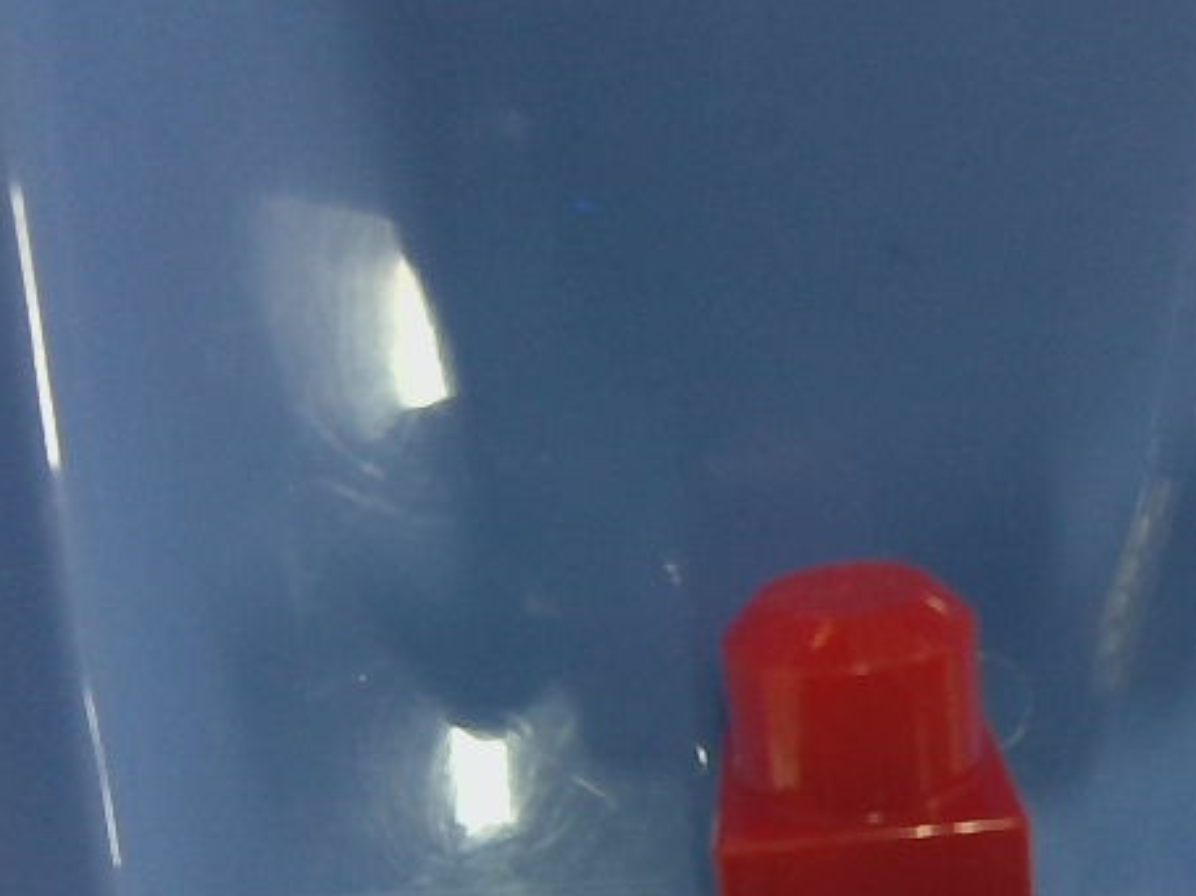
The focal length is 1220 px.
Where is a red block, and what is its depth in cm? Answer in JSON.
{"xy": [876, 886], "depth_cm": 12.7}
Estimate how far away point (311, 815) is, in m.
0.154
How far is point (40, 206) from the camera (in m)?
0.120
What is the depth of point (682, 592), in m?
0.150
